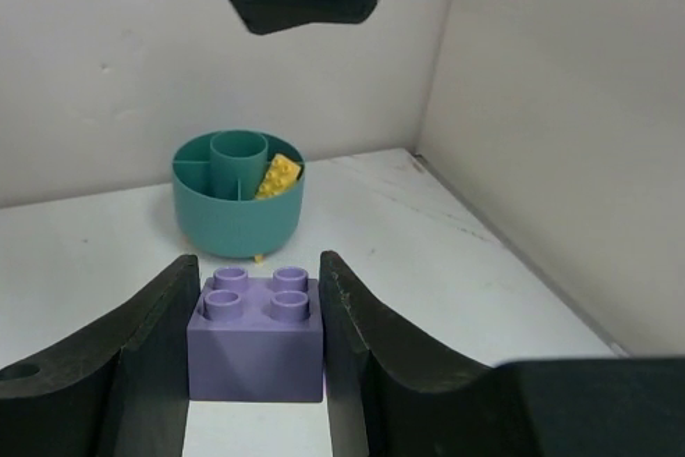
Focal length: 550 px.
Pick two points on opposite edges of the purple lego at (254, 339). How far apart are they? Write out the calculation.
True size ~ 3.1 cm
Edge pixels: (254, 279), (254, 400)
Apparent size = 400 - 279 = 121 px
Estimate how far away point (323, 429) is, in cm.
45.7
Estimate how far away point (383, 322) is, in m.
0.10
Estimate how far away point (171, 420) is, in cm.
10.2
